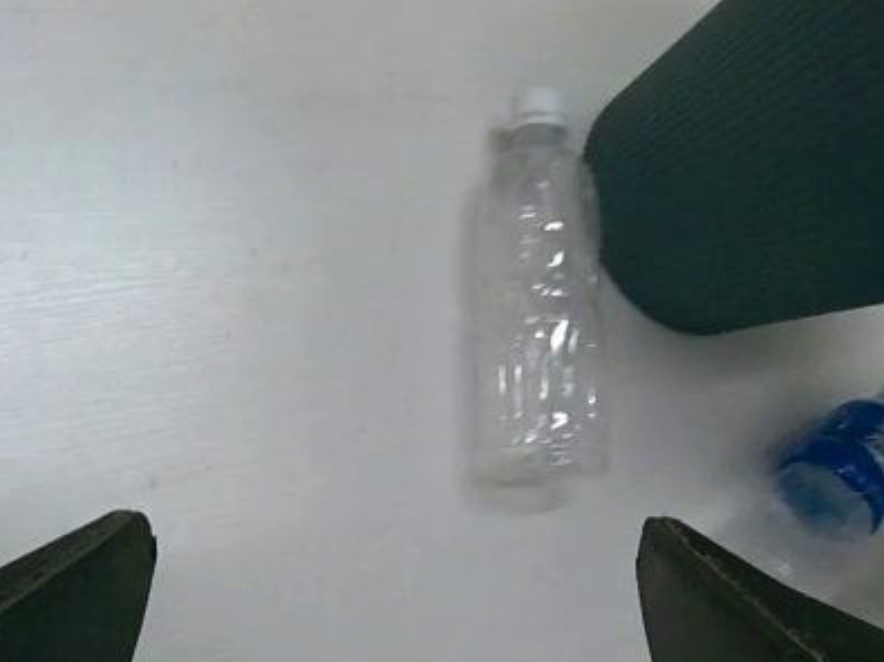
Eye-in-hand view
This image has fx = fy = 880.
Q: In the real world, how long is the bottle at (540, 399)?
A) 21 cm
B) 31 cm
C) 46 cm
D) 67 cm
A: A) 21 cm
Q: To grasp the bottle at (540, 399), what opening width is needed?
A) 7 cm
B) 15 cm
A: A) 7 cm
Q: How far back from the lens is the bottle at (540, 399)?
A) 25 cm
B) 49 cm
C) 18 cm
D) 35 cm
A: B) 49 cm
